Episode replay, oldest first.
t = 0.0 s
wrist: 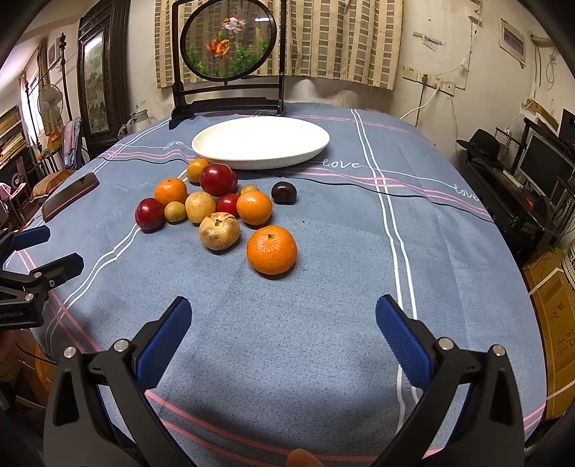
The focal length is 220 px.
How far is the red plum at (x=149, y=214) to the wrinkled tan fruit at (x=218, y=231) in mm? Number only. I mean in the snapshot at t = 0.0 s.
96
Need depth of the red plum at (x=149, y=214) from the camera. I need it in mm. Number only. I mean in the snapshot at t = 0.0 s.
217
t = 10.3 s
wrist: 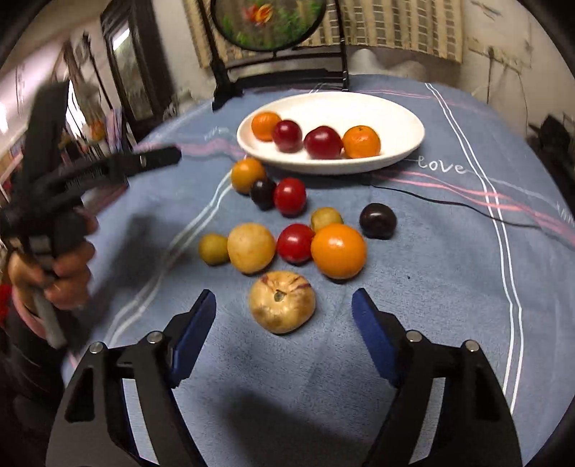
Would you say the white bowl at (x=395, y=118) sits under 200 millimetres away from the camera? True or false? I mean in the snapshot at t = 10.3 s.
false
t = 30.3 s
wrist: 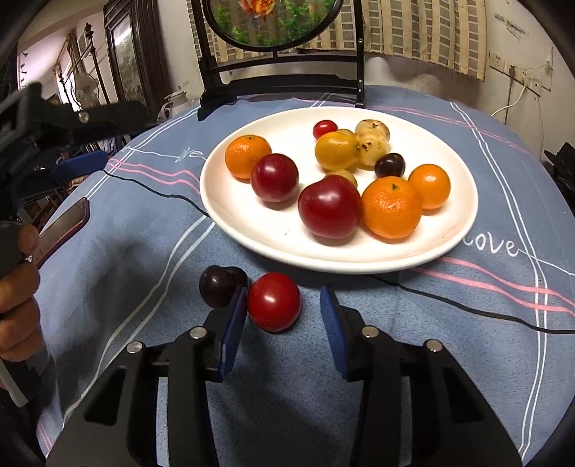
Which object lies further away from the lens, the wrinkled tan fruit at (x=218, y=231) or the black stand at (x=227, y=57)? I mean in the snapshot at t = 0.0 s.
black stand
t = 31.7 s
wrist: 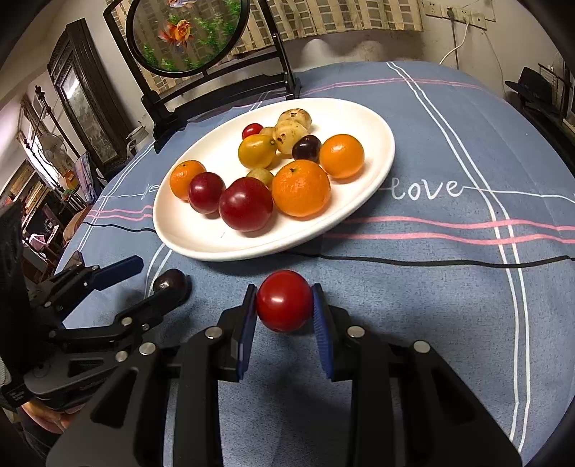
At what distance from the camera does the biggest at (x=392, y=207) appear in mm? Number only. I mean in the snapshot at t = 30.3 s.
126
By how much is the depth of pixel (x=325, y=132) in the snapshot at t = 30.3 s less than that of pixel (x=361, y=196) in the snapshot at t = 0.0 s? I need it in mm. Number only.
53
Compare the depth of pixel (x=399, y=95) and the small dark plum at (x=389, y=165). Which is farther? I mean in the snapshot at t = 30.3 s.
pixel (x=399, y=95)
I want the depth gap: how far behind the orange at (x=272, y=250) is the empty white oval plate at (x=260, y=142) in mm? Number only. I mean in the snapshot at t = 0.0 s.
235
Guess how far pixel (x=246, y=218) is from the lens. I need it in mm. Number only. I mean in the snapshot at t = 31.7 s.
155
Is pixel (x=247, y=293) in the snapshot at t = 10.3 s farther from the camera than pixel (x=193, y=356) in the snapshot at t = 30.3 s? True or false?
true
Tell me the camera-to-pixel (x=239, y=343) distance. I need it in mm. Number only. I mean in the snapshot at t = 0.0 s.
146
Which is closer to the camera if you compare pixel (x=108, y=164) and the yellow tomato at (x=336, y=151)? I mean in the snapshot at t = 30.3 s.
yellow tomato at (x=336, y=151)
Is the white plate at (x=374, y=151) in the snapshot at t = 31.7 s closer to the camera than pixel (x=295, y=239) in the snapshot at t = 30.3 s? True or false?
false
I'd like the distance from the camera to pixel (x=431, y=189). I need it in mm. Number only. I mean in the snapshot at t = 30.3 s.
138
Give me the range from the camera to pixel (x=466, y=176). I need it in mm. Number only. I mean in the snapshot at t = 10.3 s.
191
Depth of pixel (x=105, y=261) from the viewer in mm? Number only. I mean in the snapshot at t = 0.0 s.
186
